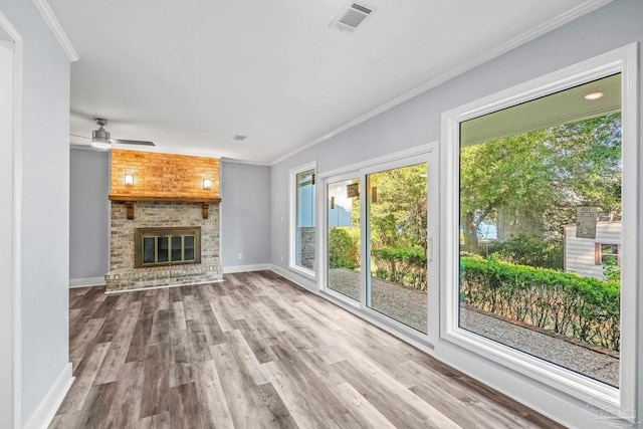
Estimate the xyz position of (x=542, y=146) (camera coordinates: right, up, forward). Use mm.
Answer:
(1622, 503, 2139)

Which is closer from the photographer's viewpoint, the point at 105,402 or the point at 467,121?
the point at 105,402

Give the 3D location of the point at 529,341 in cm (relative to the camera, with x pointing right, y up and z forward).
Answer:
(158, -96, 220)

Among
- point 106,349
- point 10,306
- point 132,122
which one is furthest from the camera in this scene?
point 132,122

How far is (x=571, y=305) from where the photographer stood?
1.98 m

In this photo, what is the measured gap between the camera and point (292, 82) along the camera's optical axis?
2828 mm

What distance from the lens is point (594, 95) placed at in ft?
6.12

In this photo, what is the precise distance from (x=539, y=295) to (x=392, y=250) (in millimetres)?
1544

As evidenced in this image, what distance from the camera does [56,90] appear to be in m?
2.02

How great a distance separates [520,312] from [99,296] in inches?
227

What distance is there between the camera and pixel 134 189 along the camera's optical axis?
5559 millimetres

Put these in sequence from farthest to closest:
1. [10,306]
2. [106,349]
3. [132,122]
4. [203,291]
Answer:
[203,291]
[132,122]
[106,349]
[10,306]

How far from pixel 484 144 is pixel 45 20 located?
3299mm

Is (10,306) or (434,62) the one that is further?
(434,62)

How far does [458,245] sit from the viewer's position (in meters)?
2.66

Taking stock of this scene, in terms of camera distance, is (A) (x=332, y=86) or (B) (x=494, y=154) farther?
(A) (x=332, y=86)

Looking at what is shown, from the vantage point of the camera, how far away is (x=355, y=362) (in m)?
2.65

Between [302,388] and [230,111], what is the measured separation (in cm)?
309

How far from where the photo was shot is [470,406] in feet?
6.64

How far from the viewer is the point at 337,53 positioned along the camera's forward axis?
2320 mm

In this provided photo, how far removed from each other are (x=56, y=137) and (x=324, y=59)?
6.68 ft

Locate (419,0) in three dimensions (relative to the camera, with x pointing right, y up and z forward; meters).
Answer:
(0.59, 1.28, 1.75)

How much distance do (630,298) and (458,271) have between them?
1.15 m
